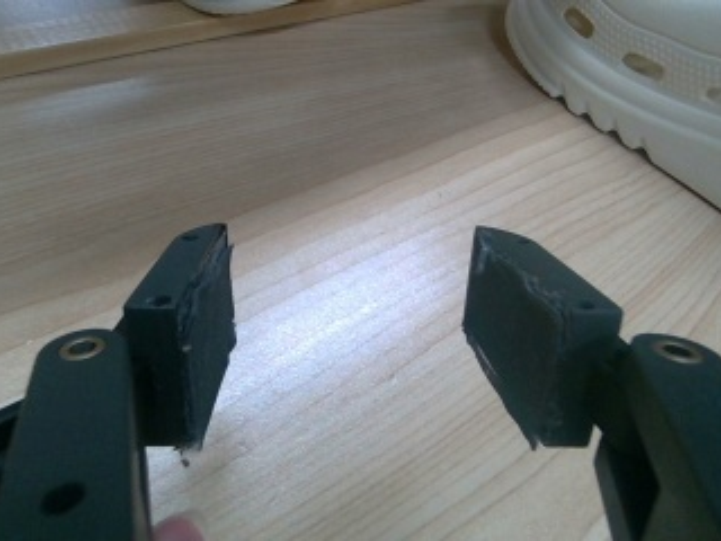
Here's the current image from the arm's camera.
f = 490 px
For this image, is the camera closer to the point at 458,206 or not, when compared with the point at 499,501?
No

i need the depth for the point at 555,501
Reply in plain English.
The estimated depth of the point at 555,501 from the camera is 0.145 meters.

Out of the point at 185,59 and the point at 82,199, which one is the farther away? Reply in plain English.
Between the point at 185,59 and the point at 82,199, the more distant from the lens is the point at 185,59.

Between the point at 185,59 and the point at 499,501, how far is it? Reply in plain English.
In the real scene, the point at 499,501 and the point at 185,59 are separated by 0.210 meters, point to point.

